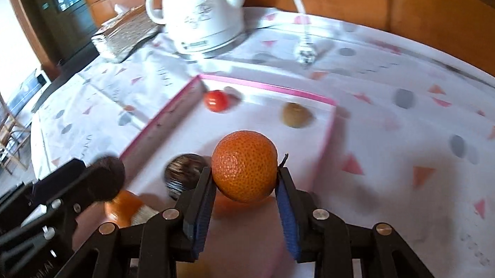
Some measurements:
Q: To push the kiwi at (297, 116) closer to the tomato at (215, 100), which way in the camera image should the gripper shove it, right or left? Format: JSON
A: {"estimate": "left"}
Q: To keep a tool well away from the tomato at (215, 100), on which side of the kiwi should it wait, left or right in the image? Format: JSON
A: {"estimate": "right"}
